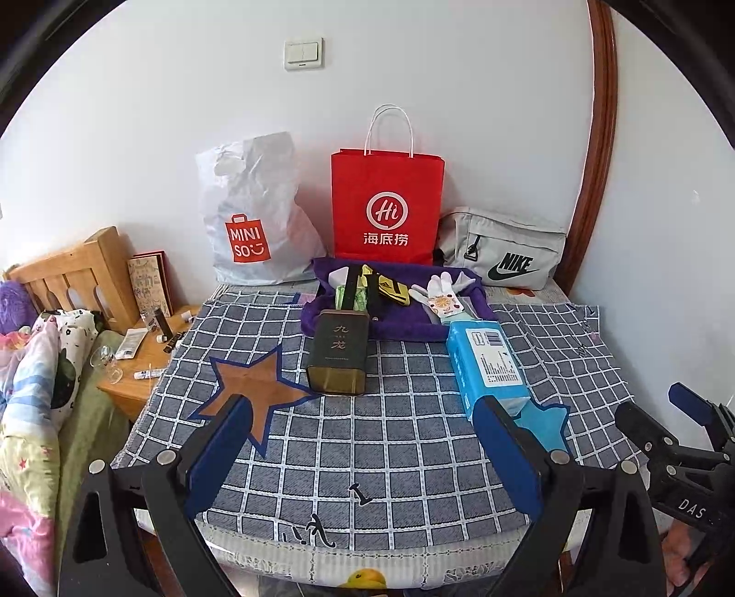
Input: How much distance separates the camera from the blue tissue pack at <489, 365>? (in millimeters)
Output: Depth: 371 millimeters.
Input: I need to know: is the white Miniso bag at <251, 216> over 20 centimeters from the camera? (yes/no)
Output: yes
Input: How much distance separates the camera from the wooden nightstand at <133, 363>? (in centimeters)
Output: 60.5 centimeters or so.
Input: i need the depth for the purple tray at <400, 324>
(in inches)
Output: Depth: 18.5 inches.
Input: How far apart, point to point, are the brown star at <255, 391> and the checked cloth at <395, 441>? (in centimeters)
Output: Close to 21.4 centimeters.
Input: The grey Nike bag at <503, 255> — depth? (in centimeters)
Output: Somewhere near 58.7 centimeters.
